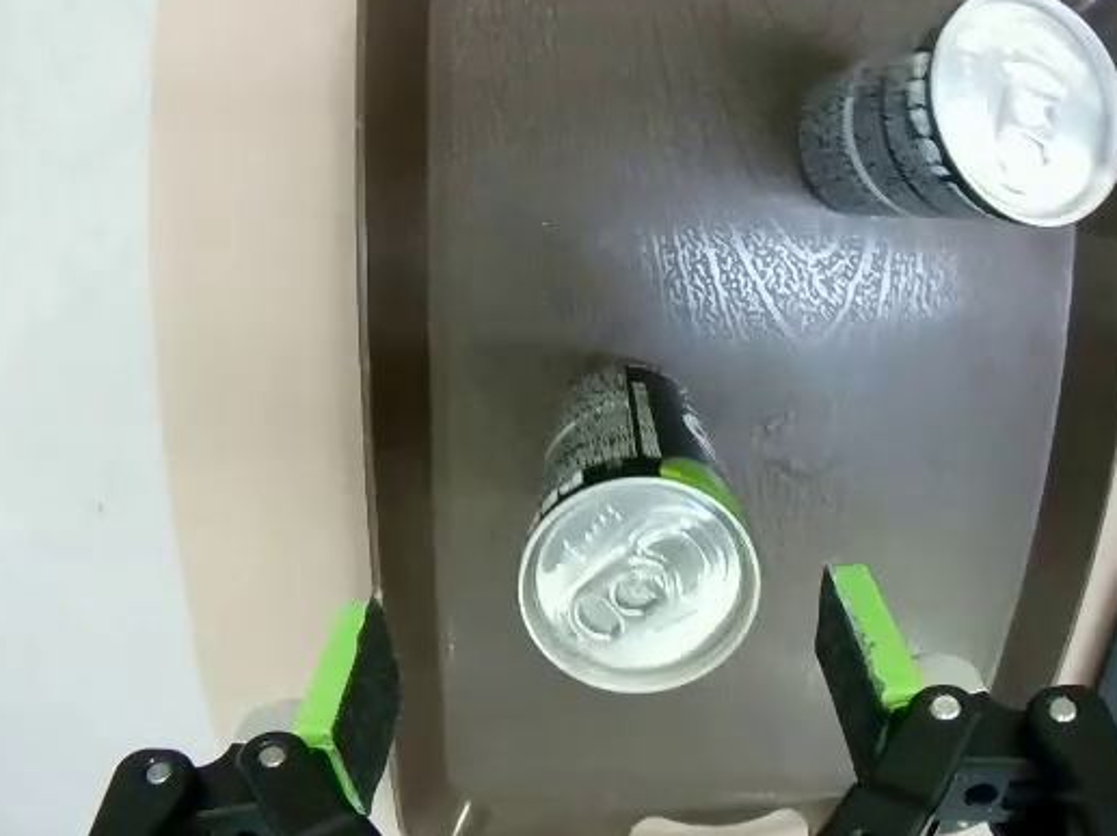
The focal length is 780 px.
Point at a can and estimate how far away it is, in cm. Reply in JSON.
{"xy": [640, 562], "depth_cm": 16.2}
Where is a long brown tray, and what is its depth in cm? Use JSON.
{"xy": [588, 74], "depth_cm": 25.1}
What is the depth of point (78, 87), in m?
0.26
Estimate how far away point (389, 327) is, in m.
0.26
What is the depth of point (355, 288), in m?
0.25
